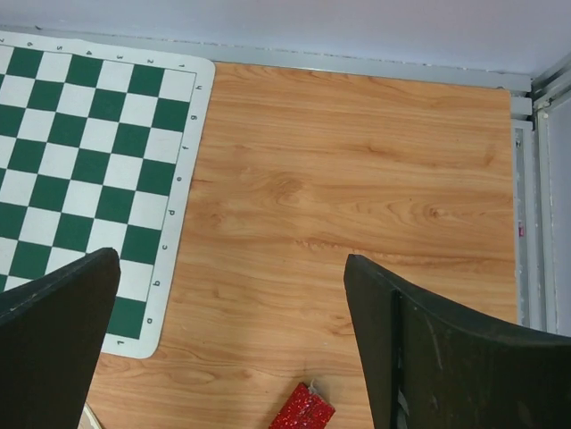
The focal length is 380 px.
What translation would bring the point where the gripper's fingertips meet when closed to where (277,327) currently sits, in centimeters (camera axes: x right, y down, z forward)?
(1.4, 9.5, 23.5)

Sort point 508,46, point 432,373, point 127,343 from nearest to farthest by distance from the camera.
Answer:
point 432,373 → point 127,343 → point 508,46

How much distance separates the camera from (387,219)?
41.6 centimetres

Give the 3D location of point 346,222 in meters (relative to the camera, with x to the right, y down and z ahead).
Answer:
(0.063, 0.009, 0.411)

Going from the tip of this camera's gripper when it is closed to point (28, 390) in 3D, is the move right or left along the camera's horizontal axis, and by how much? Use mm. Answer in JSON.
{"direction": "left", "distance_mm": 37}

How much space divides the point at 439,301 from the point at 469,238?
0.361 metres

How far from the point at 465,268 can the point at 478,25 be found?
24.7cm

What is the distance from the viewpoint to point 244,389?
0.368 m

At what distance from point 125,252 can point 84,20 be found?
0.278 m

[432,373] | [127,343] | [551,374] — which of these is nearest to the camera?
[551,374]

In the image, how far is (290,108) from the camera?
0.433 m

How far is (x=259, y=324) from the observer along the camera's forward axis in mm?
382

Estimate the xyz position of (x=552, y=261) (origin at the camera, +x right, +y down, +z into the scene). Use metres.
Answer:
(0.296, 0.052, 0.458)

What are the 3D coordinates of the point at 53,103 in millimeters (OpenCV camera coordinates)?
(-264, -127, 409)

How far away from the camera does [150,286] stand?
378 mm

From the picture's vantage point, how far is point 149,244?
0.386 m

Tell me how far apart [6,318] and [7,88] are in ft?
1.485

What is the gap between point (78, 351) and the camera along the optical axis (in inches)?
4.18

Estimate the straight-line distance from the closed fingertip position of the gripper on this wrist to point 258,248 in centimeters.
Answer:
25.0

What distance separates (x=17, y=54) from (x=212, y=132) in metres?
0.256

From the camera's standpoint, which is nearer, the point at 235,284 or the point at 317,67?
the point at 235,284

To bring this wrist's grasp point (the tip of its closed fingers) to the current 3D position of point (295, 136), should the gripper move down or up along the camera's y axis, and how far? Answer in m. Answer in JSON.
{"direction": "up", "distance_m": 0.103}

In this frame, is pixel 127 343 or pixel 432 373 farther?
pixel 127 343

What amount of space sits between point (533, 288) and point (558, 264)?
0.045 m

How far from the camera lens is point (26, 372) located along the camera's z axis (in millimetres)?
80

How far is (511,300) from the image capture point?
410 millimetres

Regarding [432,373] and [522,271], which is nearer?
[432,373]
